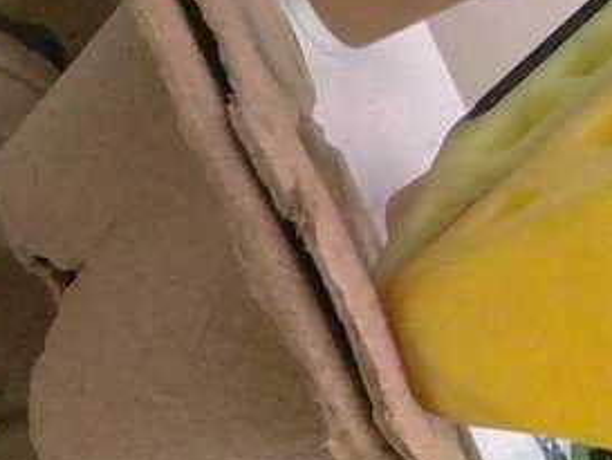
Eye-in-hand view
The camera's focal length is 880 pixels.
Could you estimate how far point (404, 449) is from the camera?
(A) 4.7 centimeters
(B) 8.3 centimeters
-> B
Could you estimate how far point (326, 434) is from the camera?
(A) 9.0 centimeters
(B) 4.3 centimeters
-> A
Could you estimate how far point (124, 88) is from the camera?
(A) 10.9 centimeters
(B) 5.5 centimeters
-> A
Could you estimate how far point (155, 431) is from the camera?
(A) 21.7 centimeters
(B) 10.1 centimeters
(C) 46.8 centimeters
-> B
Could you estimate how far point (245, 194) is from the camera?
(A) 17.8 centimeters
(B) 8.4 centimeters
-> B
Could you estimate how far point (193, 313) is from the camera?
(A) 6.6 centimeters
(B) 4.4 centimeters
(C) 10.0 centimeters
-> C
